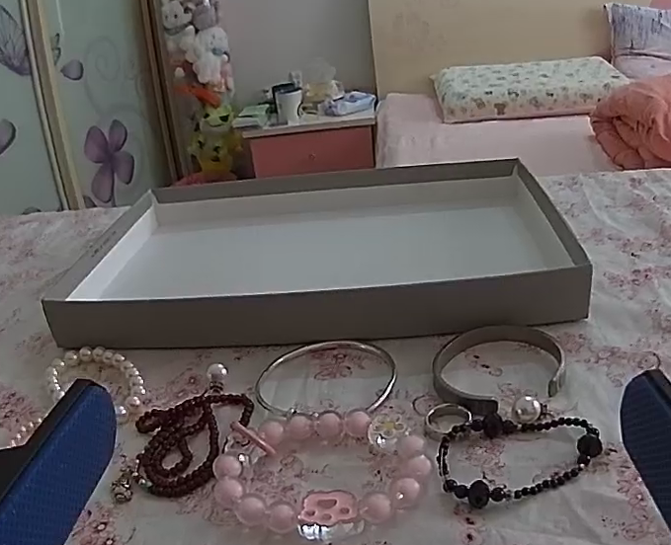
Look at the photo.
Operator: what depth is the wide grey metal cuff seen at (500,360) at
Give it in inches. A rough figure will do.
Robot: 12 inches
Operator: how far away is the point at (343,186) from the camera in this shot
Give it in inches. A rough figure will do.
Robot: 20 inches
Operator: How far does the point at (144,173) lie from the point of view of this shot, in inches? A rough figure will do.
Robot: 89 inches
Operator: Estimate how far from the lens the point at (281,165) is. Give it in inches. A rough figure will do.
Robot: 85 inches
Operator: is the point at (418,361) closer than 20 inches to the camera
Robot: Yes
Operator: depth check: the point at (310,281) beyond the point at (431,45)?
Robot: No
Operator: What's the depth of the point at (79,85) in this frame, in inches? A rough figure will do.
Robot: 69 inches
